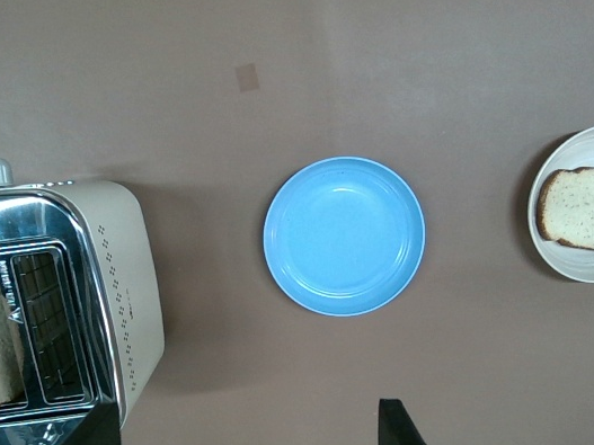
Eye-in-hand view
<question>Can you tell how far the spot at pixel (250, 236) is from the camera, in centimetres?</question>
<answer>55.4 centimetres</answer>
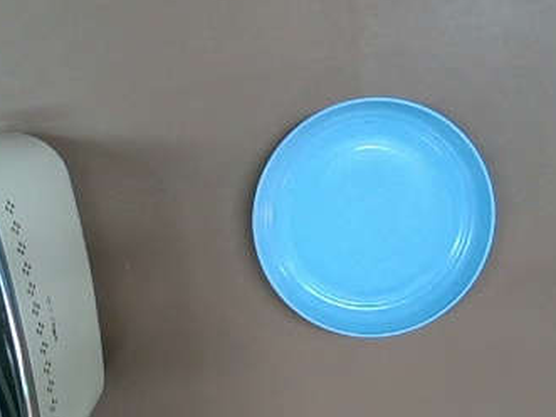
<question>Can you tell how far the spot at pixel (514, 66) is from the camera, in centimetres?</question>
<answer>54.2 centimetres</answer>
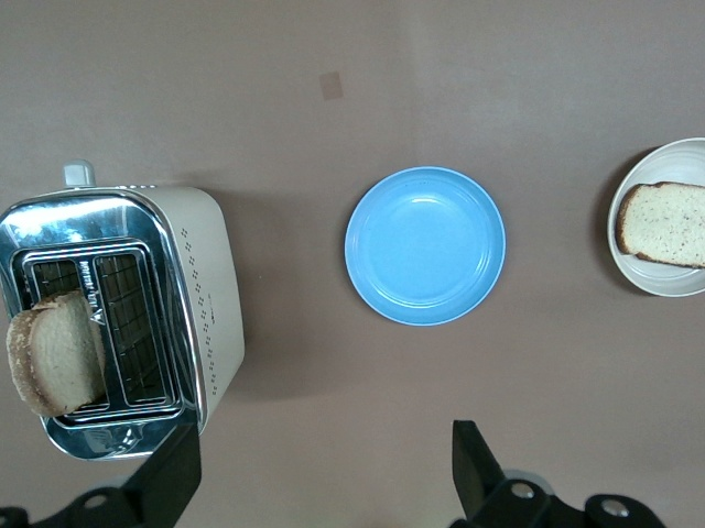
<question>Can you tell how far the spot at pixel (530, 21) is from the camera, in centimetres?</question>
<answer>50.1 centimetres</answer>
